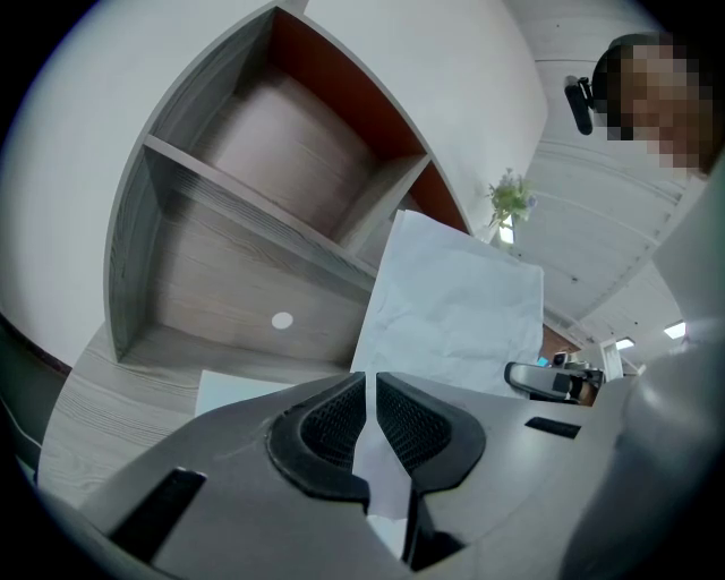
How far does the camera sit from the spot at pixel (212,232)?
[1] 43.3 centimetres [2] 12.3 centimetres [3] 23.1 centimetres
3
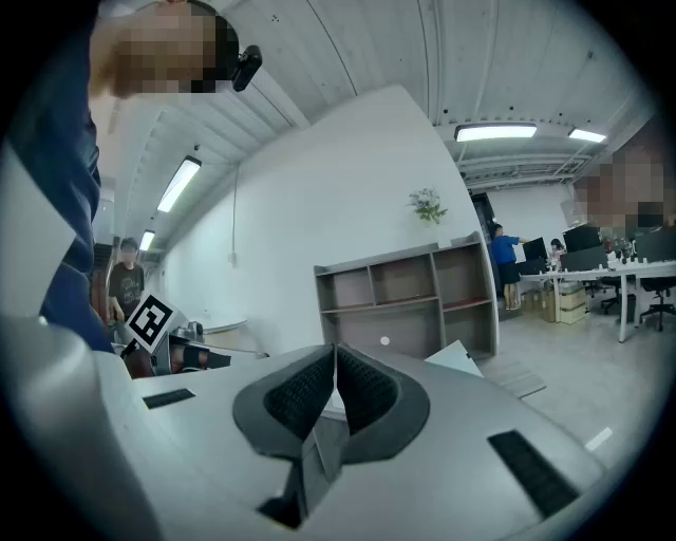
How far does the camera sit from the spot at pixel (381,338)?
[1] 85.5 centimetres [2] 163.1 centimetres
1
